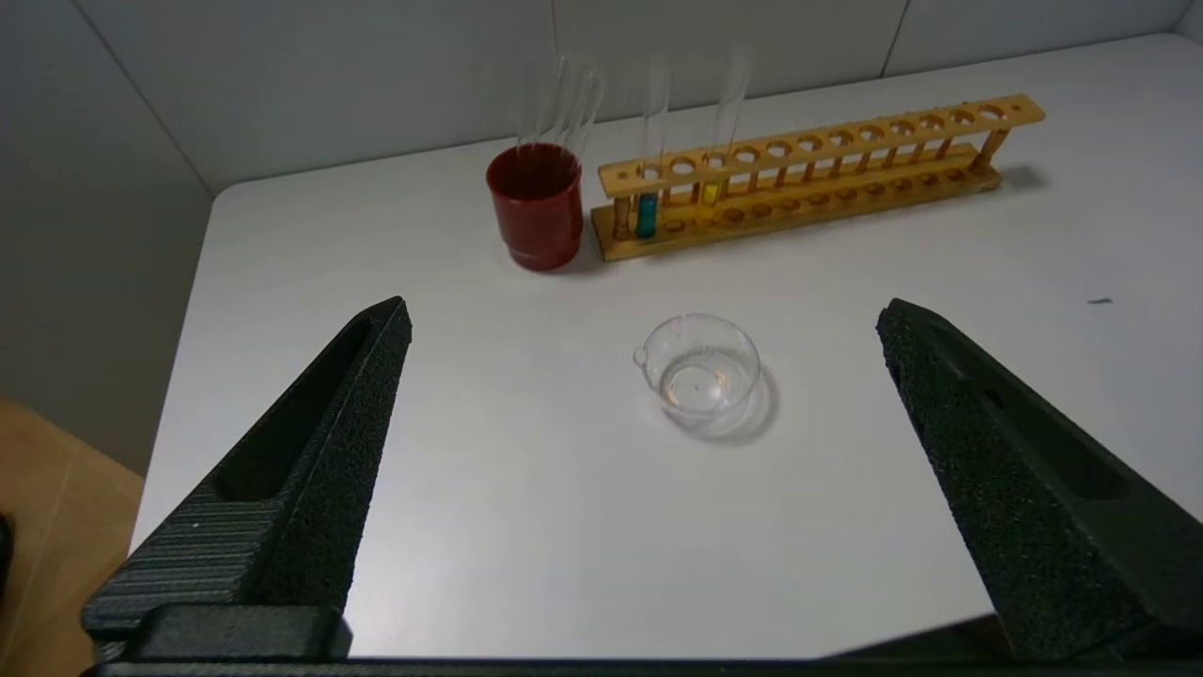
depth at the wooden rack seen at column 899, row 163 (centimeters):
59.8
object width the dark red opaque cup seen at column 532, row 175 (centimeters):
7.1
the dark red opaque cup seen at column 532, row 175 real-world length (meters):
0.111
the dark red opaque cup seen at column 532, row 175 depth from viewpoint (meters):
0.548
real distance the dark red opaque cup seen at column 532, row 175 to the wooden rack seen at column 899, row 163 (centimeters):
36.4
